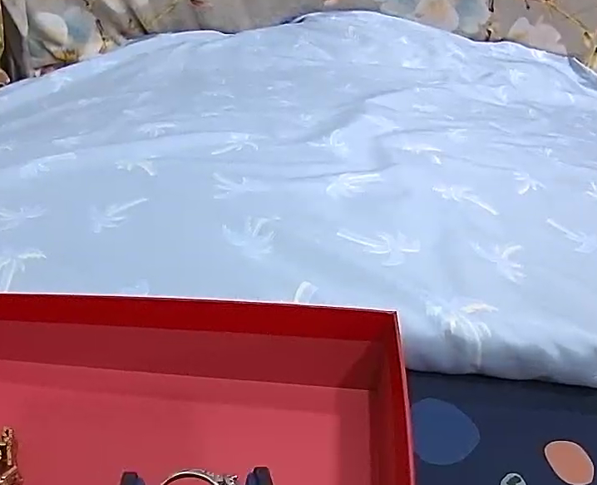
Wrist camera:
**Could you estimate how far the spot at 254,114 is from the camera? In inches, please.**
21.8 in

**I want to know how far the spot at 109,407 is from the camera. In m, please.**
0.236 m

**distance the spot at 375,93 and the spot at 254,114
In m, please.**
0.181 m

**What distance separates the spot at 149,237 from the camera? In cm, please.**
32.1 cm

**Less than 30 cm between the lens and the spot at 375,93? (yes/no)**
no

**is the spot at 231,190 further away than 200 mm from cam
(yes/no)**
yes

